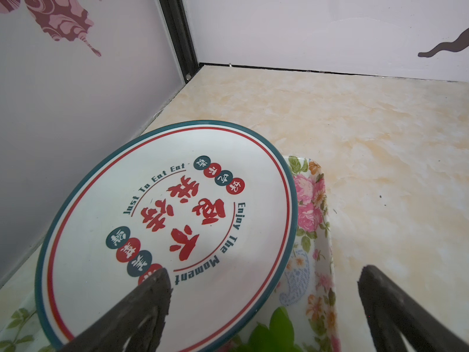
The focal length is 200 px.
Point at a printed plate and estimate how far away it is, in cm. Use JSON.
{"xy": [247, 170], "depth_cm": 19.3}
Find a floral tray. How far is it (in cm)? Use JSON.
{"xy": [316, 195], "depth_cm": 18.9}
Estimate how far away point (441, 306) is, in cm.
13.9
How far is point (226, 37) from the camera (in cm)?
41.5
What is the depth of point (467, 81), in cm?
37.1
